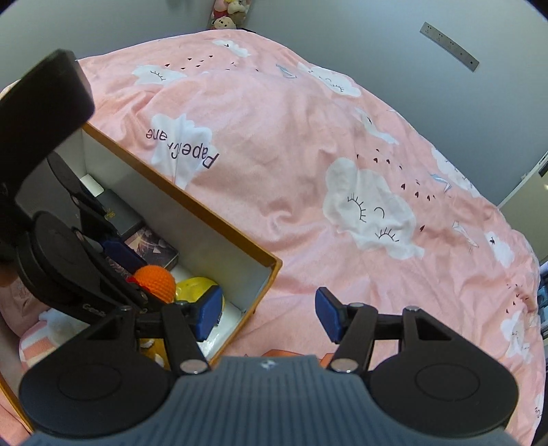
Prompt: Give a pixel on the pink blanket, and its distance along the optical axis in cm.
Response: (308, 154), 38 cm

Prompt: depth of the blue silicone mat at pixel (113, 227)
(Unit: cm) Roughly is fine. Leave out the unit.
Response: No blue silicone mat in this image.

Prompt: Can you estimate how far the spot at (478, 176) is from the spot at (363, 78), in cm? Roughly is fine. Leave out the unit.
Response: 105

